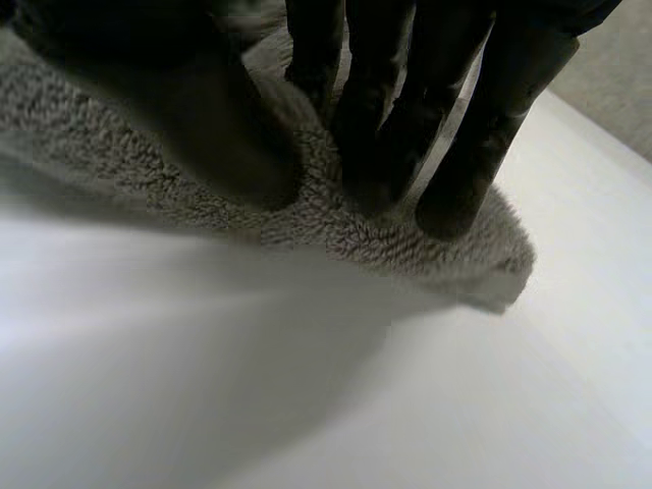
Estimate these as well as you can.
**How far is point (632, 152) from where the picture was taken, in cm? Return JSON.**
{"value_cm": 55.6}

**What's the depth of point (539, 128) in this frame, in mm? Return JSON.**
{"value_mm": 442}

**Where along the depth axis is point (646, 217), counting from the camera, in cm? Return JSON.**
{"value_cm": 35.6}

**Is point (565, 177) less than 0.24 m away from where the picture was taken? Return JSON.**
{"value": false}

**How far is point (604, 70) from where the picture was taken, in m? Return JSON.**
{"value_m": 0.589}

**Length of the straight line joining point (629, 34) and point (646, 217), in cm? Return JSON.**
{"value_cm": 36.9}

